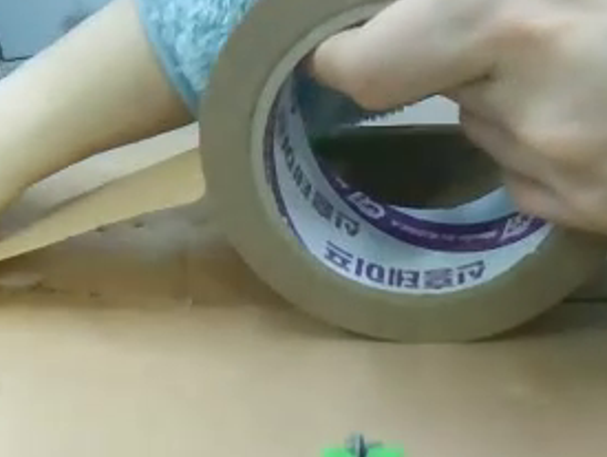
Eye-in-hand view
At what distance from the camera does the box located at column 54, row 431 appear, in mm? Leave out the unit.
195
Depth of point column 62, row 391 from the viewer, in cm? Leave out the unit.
20.9
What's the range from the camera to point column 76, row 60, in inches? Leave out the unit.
10.1
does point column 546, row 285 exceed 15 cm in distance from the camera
yes
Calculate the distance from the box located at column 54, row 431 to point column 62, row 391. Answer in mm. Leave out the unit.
16
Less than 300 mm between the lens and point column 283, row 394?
yes
